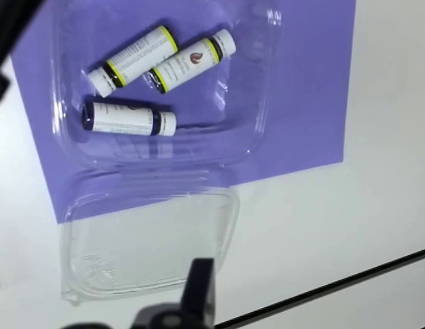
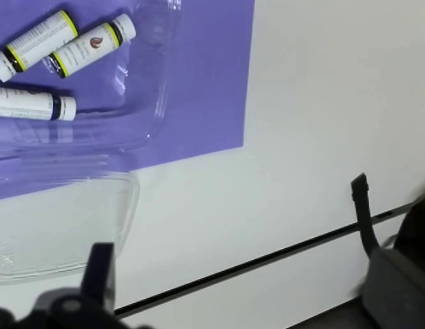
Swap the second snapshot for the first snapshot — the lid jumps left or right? right
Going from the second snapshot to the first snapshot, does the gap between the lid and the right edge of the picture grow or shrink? shrink
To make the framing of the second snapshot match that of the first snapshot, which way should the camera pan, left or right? left
